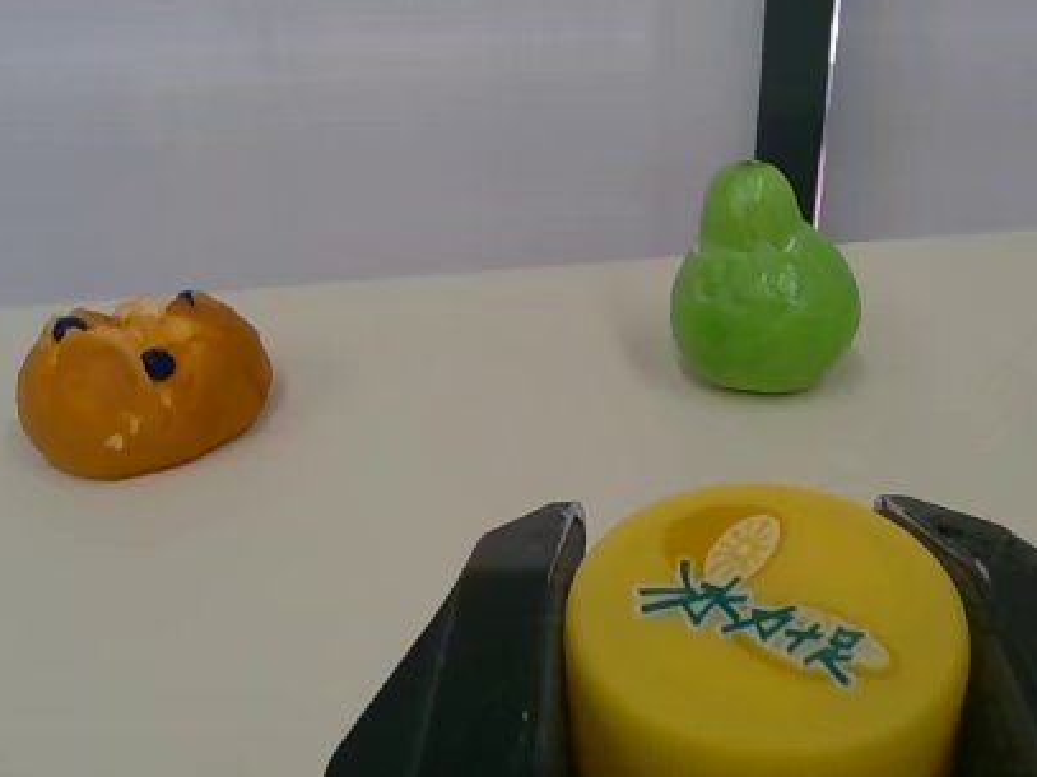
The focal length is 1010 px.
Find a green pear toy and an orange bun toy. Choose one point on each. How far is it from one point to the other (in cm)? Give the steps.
Green pear toy: at (765, 289), depth: about 37.2 cm
Orange bun toy: at (143, 383), depth: about 34.0 cm
Offset in the image plane: about 21.8 cm
Depth offset = 37.2 - 34.0 = 3.2 cm
Distance = sqrt(offset in the image plane^2 + depth offset^2) = sqrt(21.8^2 + 3.2^2) = 22.0 cm
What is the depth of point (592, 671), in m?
0.070
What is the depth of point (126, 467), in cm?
34.2
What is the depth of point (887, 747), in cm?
6.5
